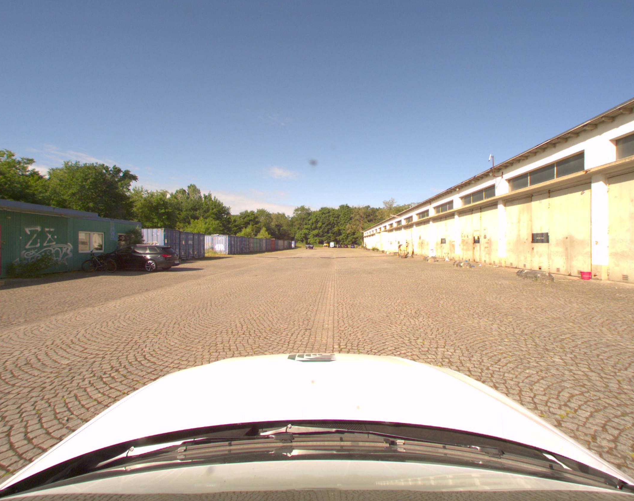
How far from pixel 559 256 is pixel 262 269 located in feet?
46.2

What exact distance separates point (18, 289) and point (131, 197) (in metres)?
46.3

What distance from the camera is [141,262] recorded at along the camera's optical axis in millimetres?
14974

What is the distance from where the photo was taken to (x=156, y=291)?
9211mm

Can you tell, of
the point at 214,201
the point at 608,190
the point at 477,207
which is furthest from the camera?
the point at 214,201

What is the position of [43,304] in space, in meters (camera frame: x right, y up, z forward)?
(-6.96, -1.34, 7.12)

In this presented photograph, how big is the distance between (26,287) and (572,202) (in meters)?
20.3

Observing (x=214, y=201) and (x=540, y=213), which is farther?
(x=214, y=201)

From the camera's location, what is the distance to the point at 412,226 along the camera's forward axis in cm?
3598

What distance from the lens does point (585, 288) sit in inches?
351

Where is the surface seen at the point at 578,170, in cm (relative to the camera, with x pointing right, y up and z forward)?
(1023, 313, 1164)

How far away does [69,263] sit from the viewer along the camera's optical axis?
14466 mm

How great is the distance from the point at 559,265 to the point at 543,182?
3748mm

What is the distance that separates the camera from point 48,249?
43.5 feet

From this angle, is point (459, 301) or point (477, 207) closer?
point (459, 301)

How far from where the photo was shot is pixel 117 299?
26.7 feet

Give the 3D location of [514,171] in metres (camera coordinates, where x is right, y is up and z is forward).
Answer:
(10.23, 4.08, 15.29)

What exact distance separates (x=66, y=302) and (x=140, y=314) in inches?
129

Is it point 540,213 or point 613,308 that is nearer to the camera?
point 613,308

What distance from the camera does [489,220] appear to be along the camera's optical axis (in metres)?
18.2

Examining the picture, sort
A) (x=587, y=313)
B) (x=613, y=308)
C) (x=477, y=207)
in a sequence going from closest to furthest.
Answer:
1. (x=587, y=313)
2. (x=613, y=308)
3. (x=477, y=207)

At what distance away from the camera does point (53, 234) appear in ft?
44.7

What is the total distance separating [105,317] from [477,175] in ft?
65.7
